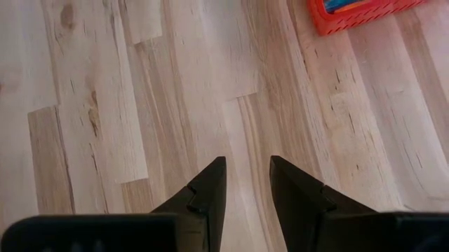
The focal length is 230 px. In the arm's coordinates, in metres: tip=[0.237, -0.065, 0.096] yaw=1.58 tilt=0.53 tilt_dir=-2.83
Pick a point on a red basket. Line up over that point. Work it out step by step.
Red basket: pixel (331, 23)
Going straight down, the gripper lands at: (260, 163)
Gap right in the picture: about 0.062 m
Gap up in the picture: about 0.115 m
Picture right, in the arm's axes = (cos(yaw), sin(yaw)) = (cos(1.58), sin(1.58)) = (-0.009, 1.000)
Picture up, in the arm's axes = (-sin(yaw), cos(yaw)) = (-1.000, -0.009)
Move = gap right * picture right + gap up * picture up = 0.062 * (-0.009, 1.000) + 0.115 * (-1.000, -0.009) = (-0.116, 0.061) m
Target = tip + move = (0.237, -0.065) + (-0.116, 0.061) = (0.121, -0.004) m
Length of the move = sqrt((-0.116)^2 + 0.061^2) = 0.131 m
Lined up before the move (within 0.02 m)? 0.131 >= 0.02, so no
